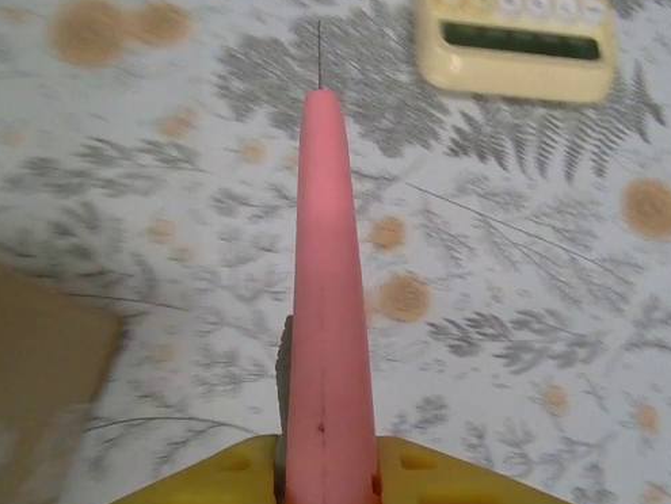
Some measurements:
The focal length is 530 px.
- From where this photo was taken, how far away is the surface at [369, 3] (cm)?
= 34.6
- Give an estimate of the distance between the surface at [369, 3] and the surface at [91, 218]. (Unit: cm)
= 22.0
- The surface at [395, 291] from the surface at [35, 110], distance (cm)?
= 23.1
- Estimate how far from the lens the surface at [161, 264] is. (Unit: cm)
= 29.0
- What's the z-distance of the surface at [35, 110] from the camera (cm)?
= 29.8
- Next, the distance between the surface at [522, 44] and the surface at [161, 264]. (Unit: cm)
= 25.5
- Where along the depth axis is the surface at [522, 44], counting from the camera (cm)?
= 33.1
